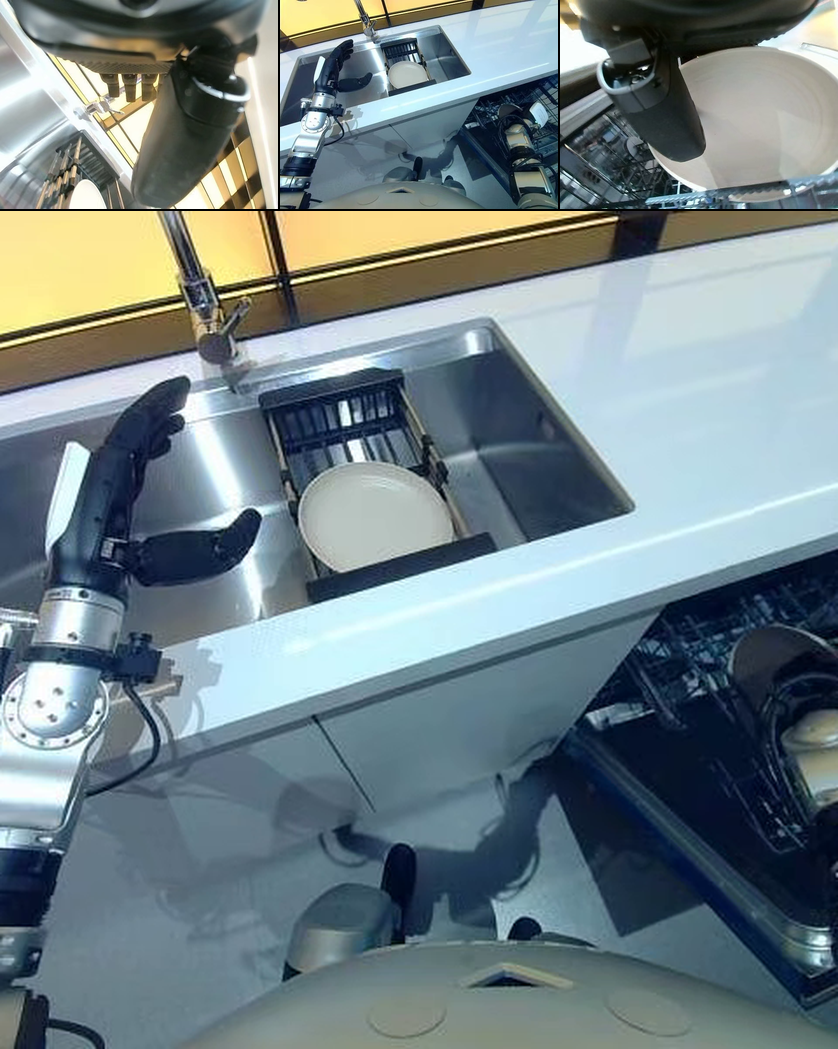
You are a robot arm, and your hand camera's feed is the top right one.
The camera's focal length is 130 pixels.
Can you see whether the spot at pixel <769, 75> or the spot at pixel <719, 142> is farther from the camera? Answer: The spot at pixel <719, 142>
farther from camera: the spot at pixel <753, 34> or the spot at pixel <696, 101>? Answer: The spot at pixel <696, 101>
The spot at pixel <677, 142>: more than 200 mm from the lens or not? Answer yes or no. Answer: No
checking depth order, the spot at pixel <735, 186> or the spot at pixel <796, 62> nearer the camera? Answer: The spot at pixel <796, 62>
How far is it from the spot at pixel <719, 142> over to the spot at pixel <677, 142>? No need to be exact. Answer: 86 mm
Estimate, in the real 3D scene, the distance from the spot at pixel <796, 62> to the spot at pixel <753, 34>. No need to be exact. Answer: 67 mm
